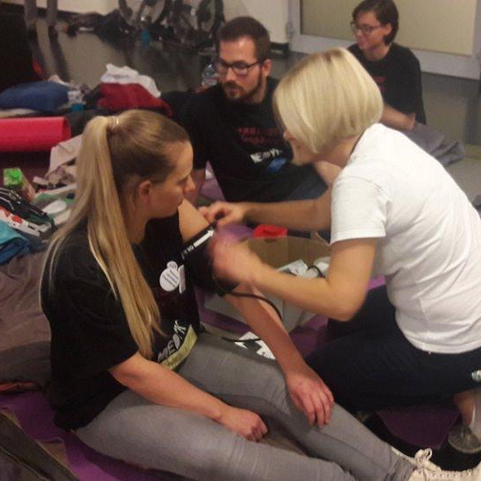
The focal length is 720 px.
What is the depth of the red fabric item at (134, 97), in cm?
325.2
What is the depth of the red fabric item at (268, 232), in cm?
187.7
